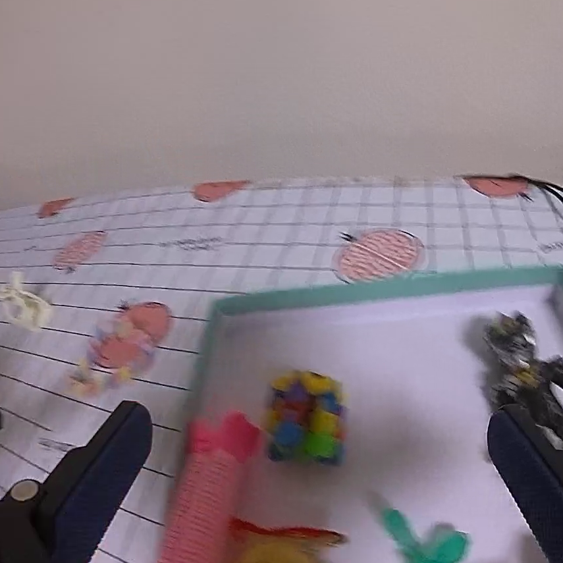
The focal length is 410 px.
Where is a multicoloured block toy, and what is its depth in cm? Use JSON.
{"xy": [307, 411], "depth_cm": 18.1}
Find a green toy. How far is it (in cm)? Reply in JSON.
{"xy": [431, 560], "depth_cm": 14.0}
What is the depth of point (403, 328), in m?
0.249
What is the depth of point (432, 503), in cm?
16.9
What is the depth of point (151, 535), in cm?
17.4
